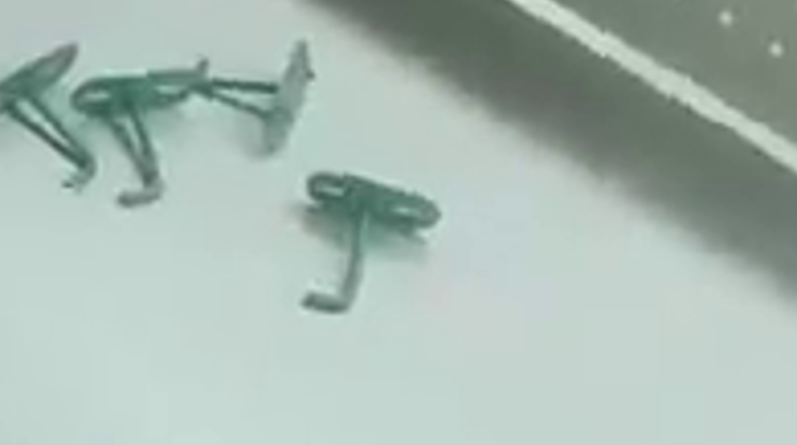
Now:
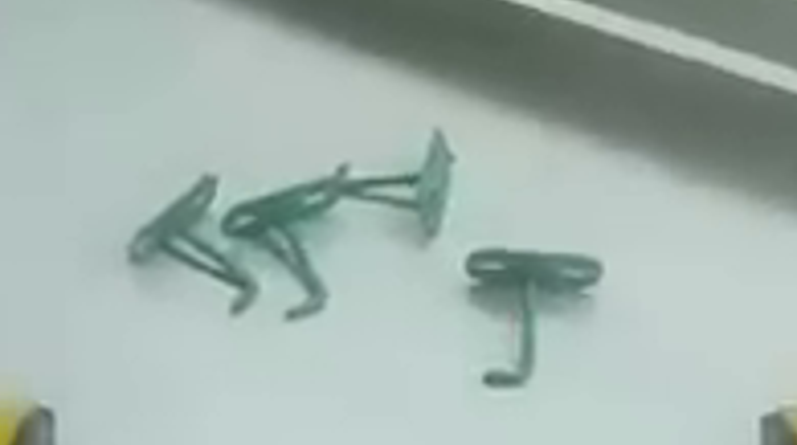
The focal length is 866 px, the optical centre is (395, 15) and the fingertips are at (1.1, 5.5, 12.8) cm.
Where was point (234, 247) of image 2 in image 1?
[81, 122]
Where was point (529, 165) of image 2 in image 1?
[383, 97]
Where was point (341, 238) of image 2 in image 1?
[187, 134]
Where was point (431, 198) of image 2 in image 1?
[283, 111]
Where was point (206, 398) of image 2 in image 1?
[33, 274]
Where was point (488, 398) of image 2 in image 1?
[307, 321]
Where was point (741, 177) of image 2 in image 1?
[584, 152]
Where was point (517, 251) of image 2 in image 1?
[358, 179]
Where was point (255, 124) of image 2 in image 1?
[121, 4]
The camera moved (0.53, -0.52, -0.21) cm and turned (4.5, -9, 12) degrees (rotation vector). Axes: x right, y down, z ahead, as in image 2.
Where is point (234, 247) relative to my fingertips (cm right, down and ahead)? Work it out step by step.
In image 1: (81, 122)
Lens distortion: too large to triangulate
Estimated depth ~ 29.4 cm
Right of the camera ~ -5.7 cm
Down from the camera ~ 8.2 cm
Offset = (right, down, depth) - fingertips = (-5.7, 8.2, 29.4) - (1.1, 5.5, 12.8) = (-6.8, 2.7, 16.6) cm
Between the fingers? no
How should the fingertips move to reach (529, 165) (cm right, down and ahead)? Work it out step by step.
In image 1: (383, 97)
Lens distortion: too large to triangulate
Estimated depth ~ 33.4 cm
Right of the camera ~ 5.3 cm
Down from the camera ~ 5.9 cm
Offset = (right, down, depth) - fingertips = (5.3, 5.9, 33.4) - (1.1, 5.5, 12.8) = (4.2, 0.4, 20.6) cm
Between the fingers? no
